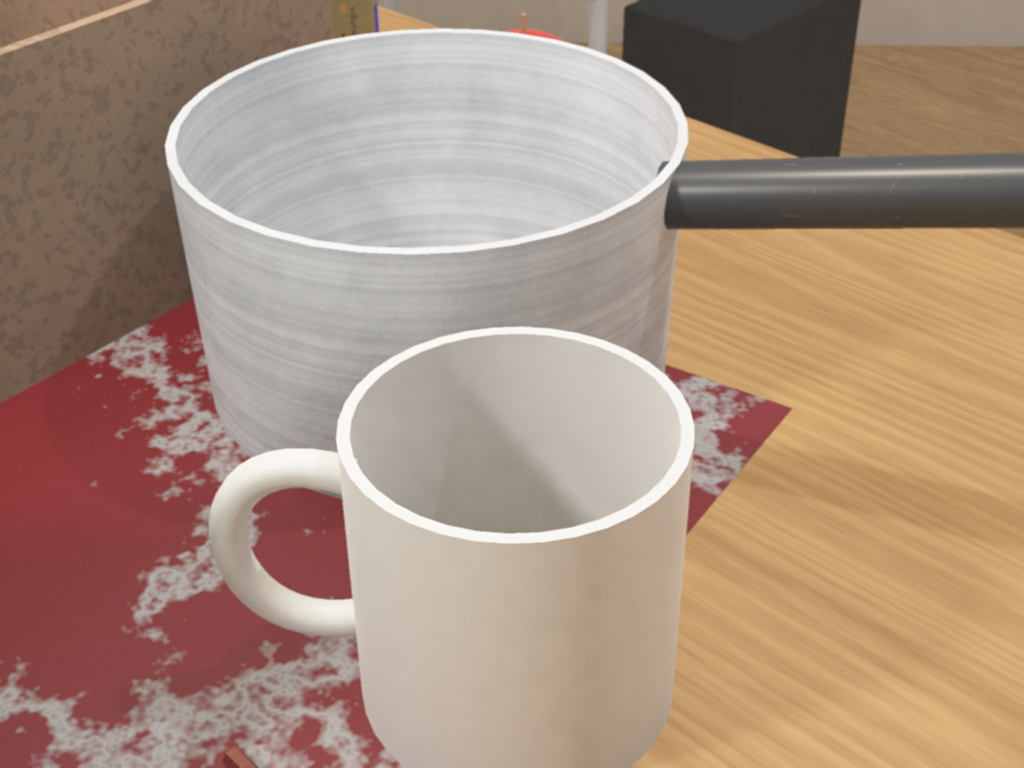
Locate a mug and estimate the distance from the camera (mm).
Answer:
(487, 604), 315 mm

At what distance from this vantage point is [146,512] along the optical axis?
44.8cm

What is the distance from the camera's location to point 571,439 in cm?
38.8

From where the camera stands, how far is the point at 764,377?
0.506 m

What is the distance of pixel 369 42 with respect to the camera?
1.723 feet

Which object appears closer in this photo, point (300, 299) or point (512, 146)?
point (300, 299)

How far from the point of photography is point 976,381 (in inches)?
19.81

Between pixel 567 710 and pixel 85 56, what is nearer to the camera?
pixel 567 710

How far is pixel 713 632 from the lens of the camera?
0.402m

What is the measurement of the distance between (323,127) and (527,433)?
19.8 centimetres

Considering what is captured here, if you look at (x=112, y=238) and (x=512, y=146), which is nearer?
(x=112, y=238)

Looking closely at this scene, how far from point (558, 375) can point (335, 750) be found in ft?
0.378

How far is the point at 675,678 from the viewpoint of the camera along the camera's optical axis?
38.8 centimetres

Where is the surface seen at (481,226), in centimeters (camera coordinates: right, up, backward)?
(-1.2, 6.4, -57.1)

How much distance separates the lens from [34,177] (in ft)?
1.556

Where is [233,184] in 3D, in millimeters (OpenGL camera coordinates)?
(-101, 73, -509)

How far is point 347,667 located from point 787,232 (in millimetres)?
296

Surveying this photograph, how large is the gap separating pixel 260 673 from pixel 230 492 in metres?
0.068
